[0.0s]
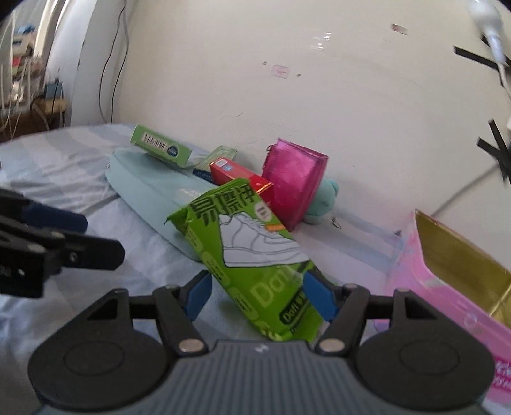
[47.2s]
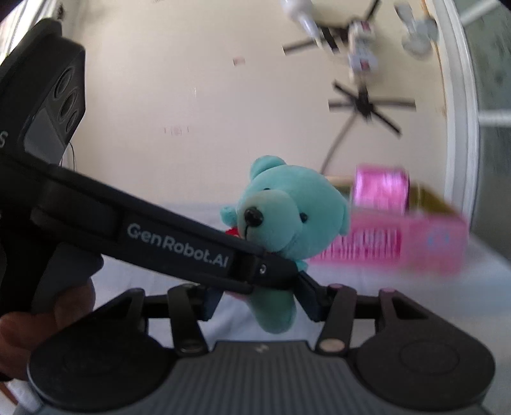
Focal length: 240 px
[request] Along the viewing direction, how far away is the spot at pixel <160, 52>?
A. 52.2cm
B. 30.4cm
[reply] A.
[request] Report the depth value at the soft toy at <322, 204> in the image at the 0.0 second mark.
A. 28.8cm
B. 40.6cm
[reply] A.
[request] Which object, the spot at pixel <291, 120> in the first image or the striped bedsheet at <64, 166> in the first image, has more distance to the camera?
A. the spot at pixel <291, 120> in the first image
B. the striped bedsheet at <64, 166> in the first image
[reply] A.
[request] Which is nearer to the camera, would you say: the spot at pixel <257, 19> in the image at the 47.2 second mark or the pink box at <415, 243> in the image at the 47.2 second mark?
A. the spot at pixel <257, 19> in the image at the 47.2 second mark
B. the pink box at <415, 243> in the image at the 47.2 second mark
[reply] B.
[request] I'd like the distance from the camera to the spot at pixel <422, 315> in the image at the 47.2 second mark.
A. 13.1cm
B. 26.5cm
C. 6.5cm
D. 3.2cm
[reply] C.
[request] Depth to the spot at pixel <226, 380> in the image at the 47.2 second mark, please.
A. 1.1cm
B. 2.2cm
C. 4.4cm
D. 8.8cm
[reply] C.
